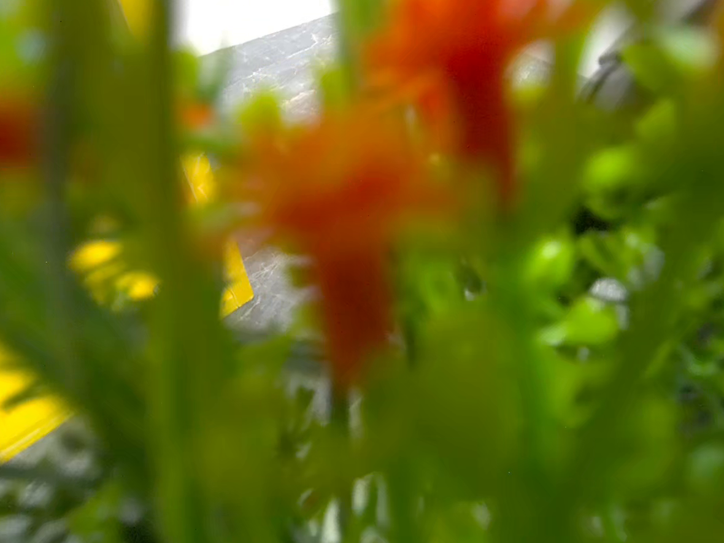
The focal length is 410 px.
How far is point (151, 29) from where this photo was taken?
44mm

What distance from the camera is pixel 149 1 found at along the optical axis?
0.045 metres

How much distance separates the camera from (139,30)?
0.044 m

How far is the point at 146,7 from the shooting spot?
45 millimetres

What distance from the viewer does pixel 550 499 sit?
54 mm

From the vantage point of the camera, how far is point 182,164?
0.045 m

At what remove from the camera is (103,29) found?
4.5 centimetres
